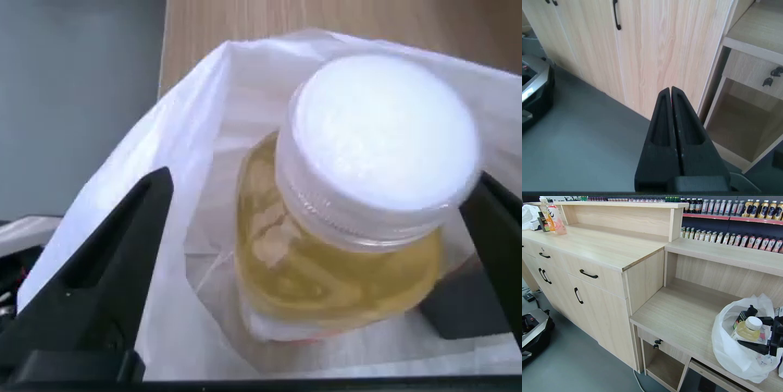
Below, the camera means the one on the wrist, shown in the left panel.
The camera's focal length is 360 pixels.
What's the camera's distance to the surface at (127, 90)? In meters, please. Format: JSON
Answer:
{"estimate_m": 1.146}
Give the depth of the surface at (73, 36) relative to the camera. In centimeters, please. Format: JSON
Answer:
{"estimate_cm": 124.0}
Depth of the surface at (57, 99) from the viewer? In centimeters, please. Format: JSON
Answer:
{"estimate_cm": 113.1}
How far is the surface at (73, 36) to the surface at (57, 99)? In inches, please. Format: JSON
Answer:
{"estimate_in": 10.6}
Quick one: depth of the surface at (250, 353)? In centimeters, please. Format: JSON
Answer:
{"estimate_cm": 21.7}
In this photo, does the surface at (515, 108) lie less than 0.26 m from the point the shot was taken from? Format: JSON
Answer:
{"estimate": true}
